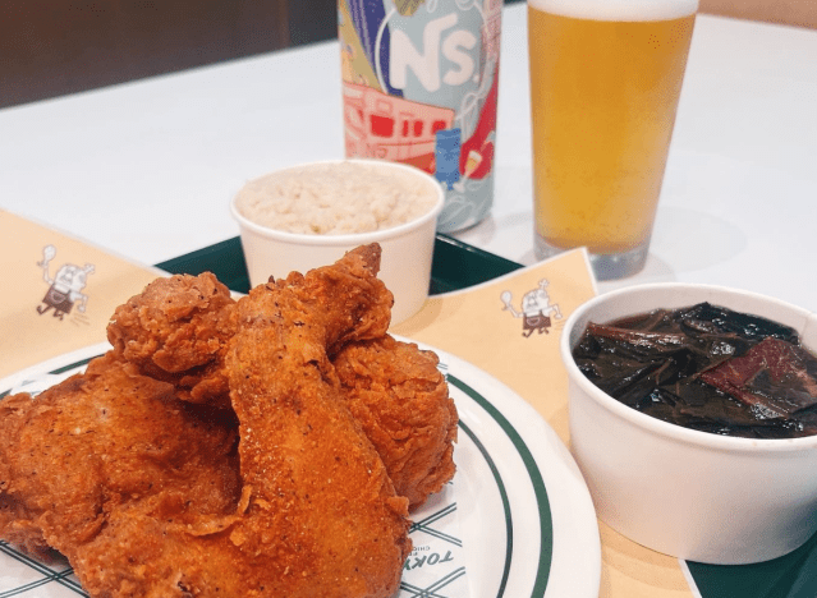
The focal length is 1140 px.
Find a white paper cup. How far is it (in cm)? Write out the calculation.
Location: (333, 247)
Edge pixels: (243, 247), (432, 247)
Size in the image = 432 - 243 = 189 px
Real size ≈ 7.8 cm
Depth = focal length · real size / size in the image = 1140 · 7.8 / 189 = 47.0 cm
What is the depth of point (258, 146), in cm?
67.3
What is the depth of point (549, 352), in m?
0.450
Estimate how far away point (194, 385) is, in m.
0.361
